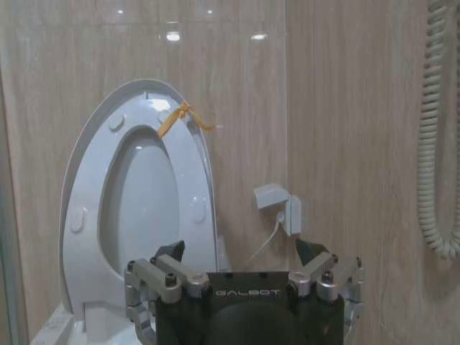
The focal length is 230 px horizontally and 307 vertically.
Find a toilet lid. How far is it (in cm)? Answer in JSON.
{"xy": [138, 187], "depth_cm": 62.6}
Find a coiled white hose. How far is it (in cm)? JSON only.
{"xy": [446, 247], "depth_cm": 27.5}
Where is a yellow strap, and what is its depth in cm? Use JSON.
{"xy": [184, 108], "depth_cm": 60.5}
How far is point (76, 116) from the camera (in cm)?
88.0
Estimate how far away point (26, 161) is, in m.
0.891
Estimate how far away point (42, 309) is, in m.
0.905
